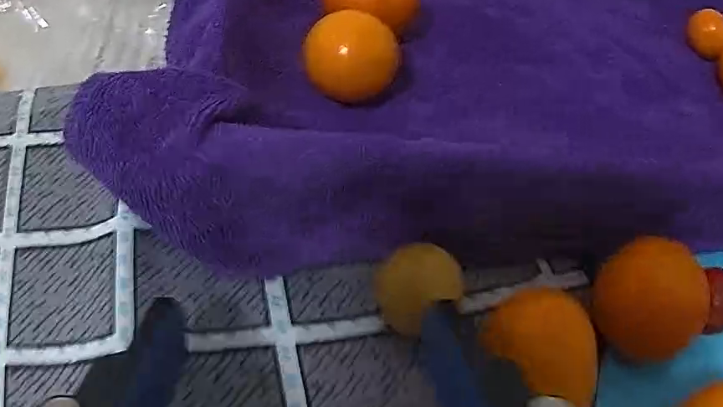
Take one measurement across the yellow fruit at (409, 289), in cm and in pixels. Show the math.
Physical size ≈ 2.4 cm
Opposite edges: (380, 312), (454, 257)
Apparent size = √((454 − 380)² + (312 − 257)²) = 92 px
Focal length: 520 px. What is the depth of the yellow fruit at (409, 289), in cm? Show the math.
Distance from the camera = focal length × physical size ÷ apparent size = 520 × 2.4 ÷ 92 = 13.6 cm
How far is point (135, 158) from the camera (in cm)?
12.0
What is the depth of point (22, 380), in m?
0.118
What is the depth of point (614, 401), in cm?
11.9
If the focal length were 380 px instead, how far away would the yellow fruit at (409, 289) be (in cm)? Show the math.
Distance from the camera = focal length × physical size ÷ apparent size = 380 × 2.4 ÷ 92 = 9.9 cm
